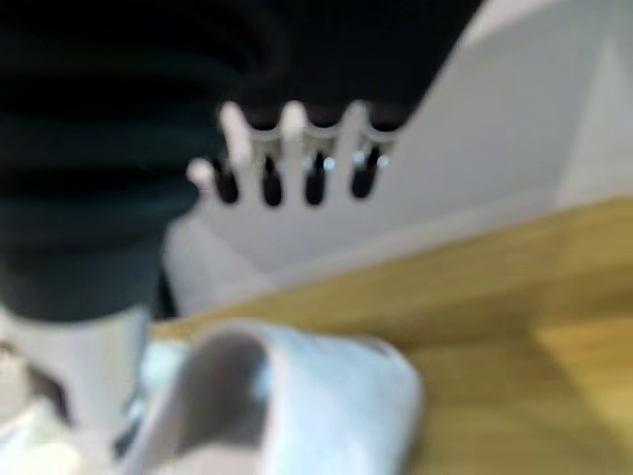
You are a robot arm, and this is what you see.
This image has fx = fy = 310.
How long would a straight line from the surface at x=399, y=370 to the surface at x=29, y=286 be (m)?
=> Around 0.200 m.
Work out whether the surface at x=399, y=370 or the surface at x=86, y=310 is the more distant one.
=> The surface at x=399, y=370.
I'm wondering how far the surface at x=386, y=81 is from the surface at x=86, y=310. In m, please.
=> Around 0.116 m.
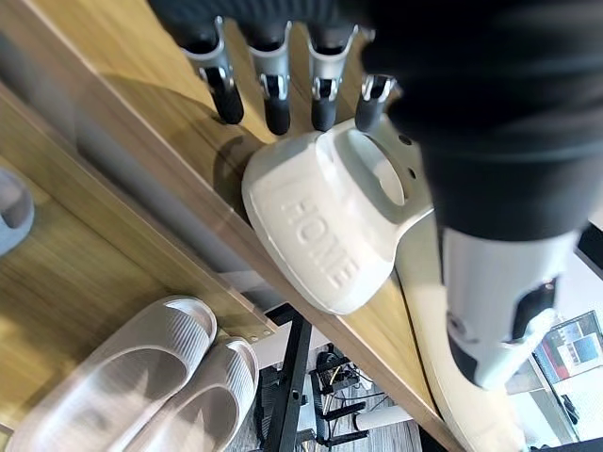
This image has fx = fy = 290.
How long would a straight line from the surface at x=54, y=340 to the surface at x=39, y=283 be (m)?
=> Around 0.078 m.
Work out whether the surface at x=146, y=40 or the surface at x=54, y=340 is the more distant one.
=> The surface at x=54, y=340.
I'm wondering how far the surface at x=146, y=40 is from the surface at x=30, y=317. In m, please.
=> Around 0.389 m.
